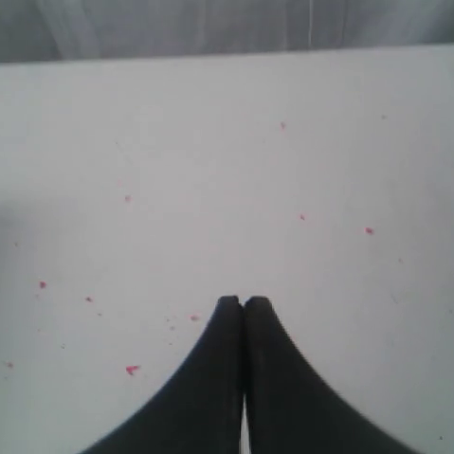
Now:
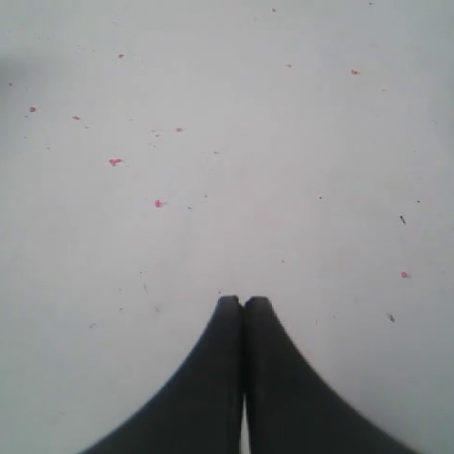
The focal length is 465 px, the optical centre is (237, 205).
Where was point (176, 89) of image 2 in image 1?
[187, 253]
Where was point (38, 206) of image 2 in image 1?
[58, 431]
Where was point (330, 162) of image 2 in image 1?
[346, 369]
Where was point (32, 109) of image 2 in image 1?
[44, 283]
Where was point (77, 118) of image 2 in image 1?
[89, 296]
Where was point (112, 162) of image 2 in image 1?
[128, 366]
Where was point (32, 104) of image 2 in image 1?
[43, 275]
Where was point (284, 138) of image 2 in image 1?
[299, 331]
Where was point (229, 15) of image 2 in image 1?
[237, 136]
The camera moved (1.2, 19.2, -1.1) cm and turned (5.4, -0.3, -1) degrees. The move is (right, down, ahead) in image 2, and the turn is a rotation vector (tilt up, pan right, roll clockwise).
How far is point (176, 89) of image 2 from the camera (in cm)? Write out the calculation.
Match in image 1: (187, 253)
Lens distortion: small
Without the rotation = (187, 253) rotated by (-5.4, 0.3, 1) degrees = (188, 297)
Shift in y = 297 - 89 = 208 px
Pixels from centre = 297 - 205 = 92 px
Depth = (focal length · move down - pixels from centre · move ahead) / shift = (465 · 19.2 - 92 · (-1.1)) / 208 = (8928 - (-101.2)) / 208 = 9029.2 / 208 = 43.4 cm
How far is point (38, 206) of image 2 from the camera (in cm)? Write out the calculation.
Match in image 1: (58, 431)
Lens distortion: small
Without the rotation = (58, 431) rotated by (-5.4, 0.3, 1) degrees = (47, 484)
Shift in y = 484 - 206 = 278 px
Pixels from centre = 484 - 205 = 279 px
Depth = (focal length · move down - pixels from centre · move ahead) / shift = (465 · 19.2 - 279 · (-1.1)) / 278 = (8928 - (-306.9)) / 278 = 9234.9 / 278 = 33.2 cm
